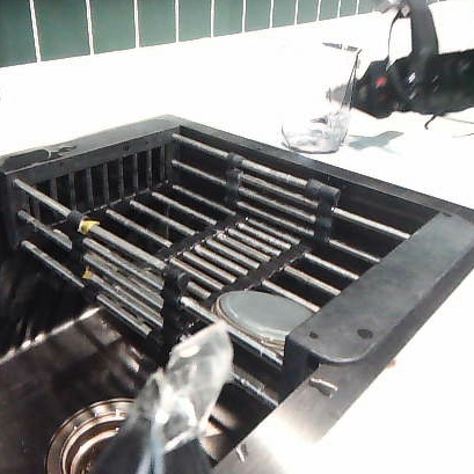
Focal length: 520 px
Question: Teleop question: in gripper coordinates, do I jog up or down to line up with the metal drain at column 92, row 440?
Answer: Down.

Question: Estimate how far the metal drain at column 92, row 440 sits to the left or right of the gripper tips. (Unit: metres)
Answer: Left 0.097 metres.

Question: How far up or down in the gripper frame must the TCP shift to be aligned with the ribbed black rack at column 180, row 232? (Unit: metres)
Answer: Down 0.207 metres.

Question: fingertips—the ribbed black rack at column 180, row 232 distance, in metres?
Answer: About 0.432 metres.

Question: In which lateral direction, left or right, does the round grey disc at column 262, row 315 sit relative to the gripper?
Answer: Right.

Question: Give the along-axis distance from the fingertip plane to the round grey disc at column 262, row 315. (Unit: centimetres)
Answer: About 22.2 centimetres.

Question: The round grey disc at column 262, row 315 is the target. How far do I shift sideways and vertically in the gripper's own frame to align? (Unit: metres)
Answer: Right 0.043 metres and down 0.175 metres.

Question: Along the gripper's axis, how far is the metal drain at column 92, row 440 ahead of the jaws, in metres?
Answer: About 0.235 metres.

